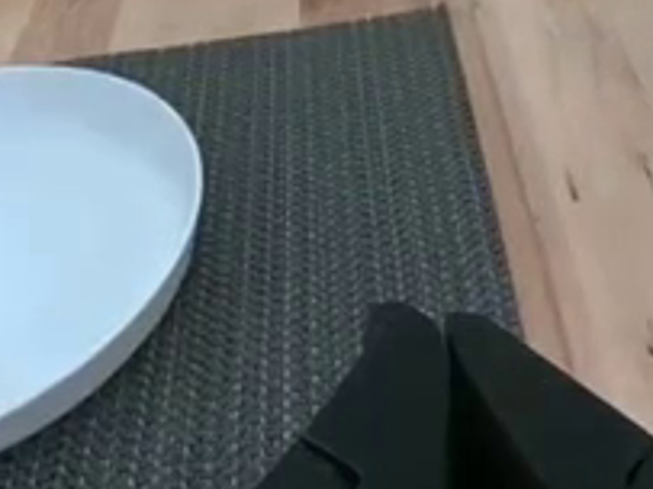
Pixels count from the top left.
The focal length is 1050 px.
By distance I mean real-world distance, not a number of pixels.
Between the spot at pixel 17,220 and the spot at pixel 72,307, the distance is 6 centimetres.
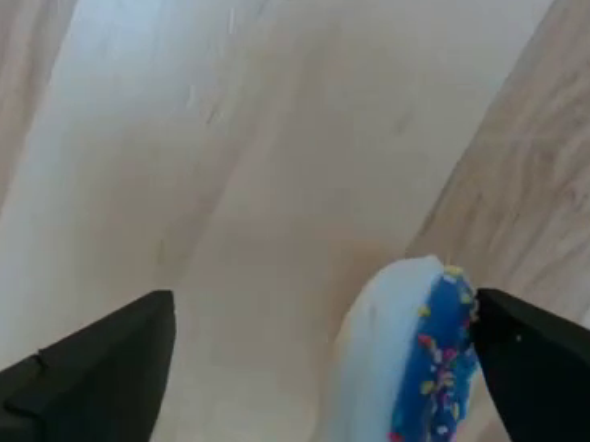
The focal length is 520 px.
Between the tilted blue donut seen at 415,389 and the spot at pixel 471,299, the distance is 2 centimetres.
